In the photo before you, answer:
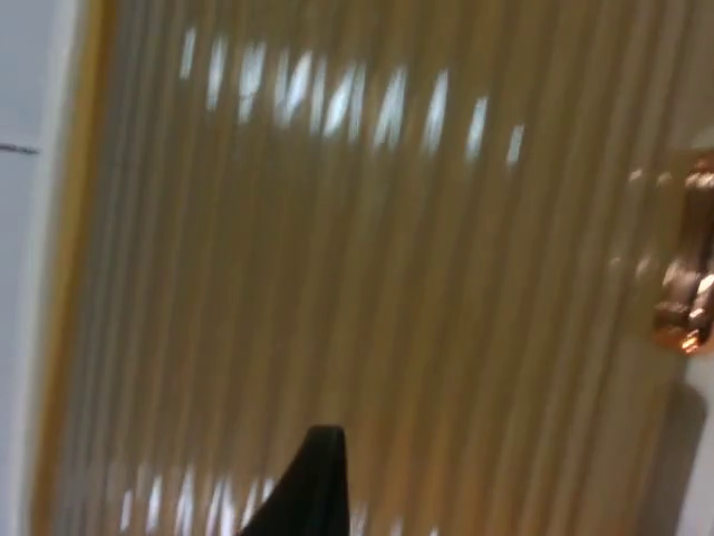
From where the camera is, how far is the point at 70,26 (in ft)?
1.372

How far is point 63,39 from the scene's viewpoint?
418 millimetres

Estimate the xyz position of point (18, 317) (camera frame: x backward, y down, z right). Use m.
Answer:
(-0.447, 0.024, -0.222)

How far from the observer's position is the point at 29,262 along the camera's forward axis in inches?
17.39

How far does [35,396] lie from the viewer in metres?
0.465

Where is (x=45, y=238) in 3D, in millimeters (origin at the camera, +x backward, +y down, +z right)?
(-444, -27, -203)

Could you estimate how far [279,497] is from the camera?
0.312ft

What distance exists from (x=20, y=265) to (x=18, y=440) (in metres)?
0.122

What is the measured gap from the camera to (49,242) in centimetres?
44.5

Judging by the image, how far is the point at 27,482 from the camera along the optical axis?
0.478 meters

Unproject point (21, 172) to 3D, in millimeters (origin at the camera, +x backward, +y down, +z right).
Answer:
(-425, -66, -209)

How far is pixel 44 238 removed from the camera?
44.3 centimetres

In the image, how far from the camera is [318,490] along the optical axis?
0.310 ft
